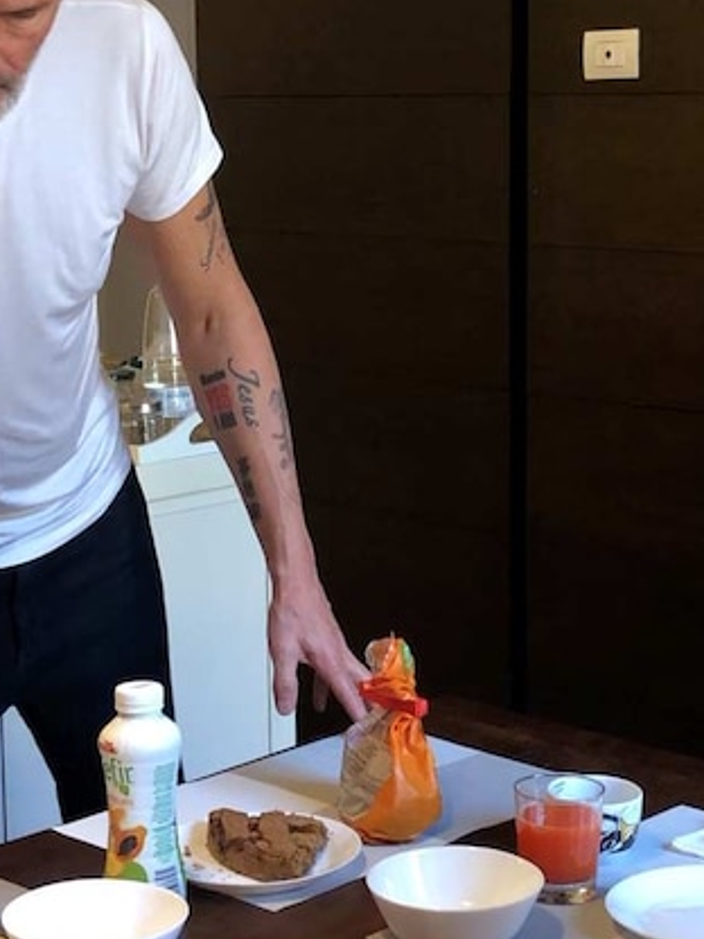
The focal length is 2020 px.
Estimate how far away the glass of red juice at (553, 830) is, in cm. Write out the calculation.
Opposite edges: (559, 773), (558, 903)
True size ≈ 10.3 cm
Size in the image = √((559 − 558)² + (903 − 773)²) = 130 px
Distance = focal length × true size ÷ size in the image = 2020 × 10.3 ÷ 130 = 160.0 cm
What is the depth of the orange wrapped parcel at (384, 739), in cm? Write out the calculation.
Opposite edges: (390, 635), (389, 844)
True size ≈ 17.8 cm
Size in the image = √((390 − 389)² + (844 − 635)²) = 209 px
Distance = focal length × true size ÷ size in the image = 2020 × 17.8 ÷ 209 = 172.0 cm
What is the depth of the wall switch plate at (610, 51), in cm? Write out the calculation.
Opposite edges: (581, 55), (640, 55)
True size ≈ 10.7 cm
Size in the image = 640 − 581 = 59 px
Distance = focal length × true size ÷ size in the image = 2020 × 10.7 ÷ 59 = 366.3 cm
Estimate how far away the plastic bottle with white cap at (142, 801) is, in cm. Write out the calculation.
Opposite edges: (137, 680), (145, 882)
True size ≈ 15.3 cm
Size in the image = √((145 − 137)² + (882 − 680)²) = 202 px
Distance = focal length × true size ÷ size in the image = 2020 × 15.3 ÷ 202 = 153.0 cm
